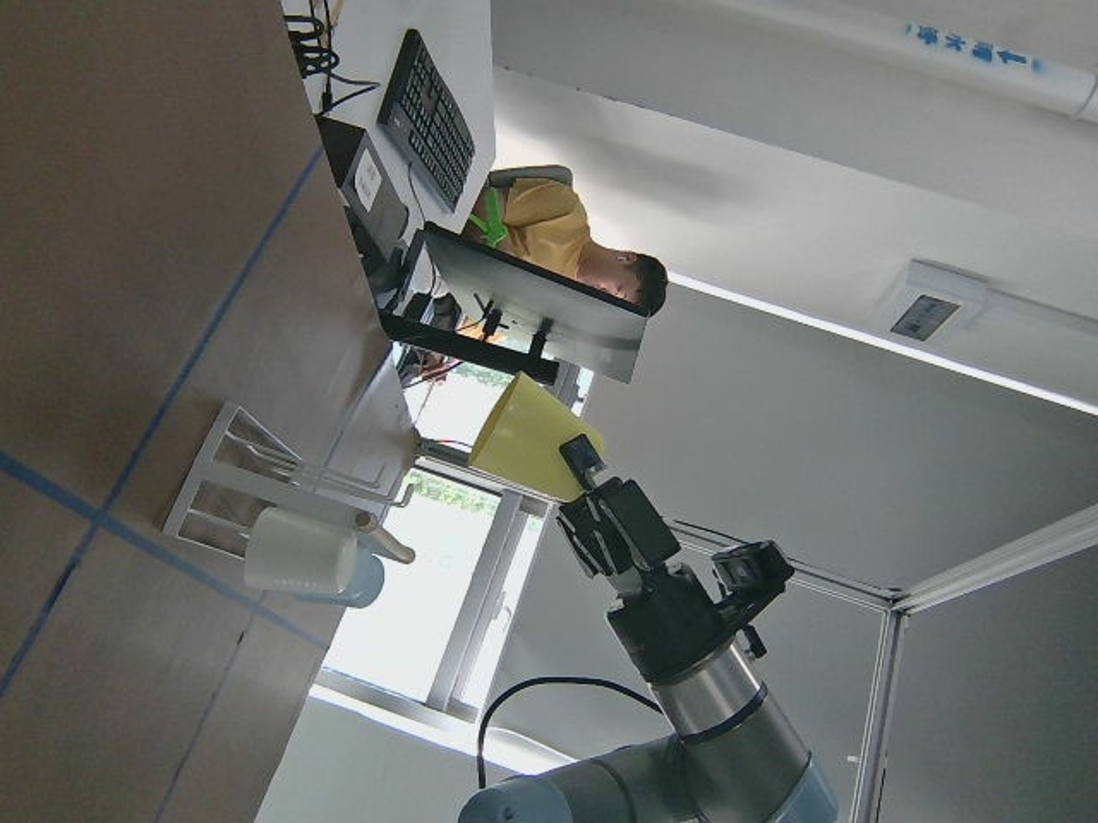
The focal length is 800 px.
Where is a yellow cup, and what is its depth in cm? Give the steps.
Location: (527, 427)
Endpoints: (518, 484), (563, 405)
Span in the image = √((563 - 518)² + (484 - 405)²) = 91 px
Actual span ≈ 6.9 cm
Distance from the camera = focal length · actual span / span in the image = 800 · 6.9 / 91 = 60.7 cm
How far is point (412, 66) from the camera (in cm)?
113.6
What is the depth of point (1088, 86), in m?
2.17
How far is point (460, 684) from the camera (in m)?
2.69
